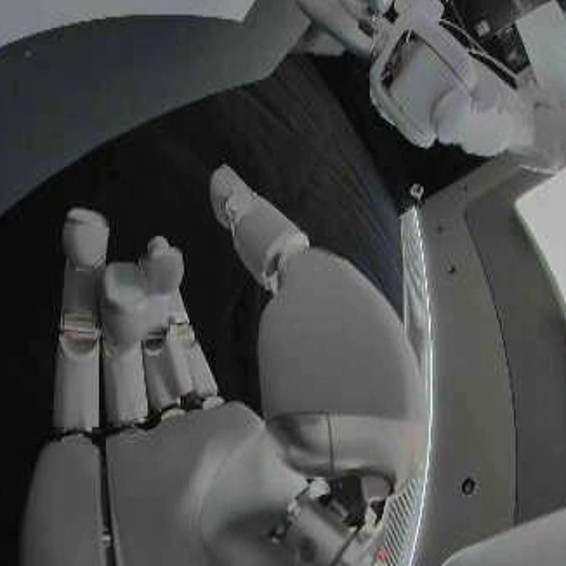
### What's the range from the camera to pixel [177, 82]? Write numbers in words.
thirty-one centimetres

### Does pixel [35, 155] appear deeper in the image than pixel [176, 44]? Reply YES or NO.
NO

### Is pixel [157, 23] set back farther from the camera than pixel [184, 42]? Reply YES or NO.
NO

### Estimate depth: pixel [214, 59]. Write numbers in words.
thirty-four centimetres

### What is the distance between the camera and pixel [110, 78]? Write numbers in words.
seventeen centimetres

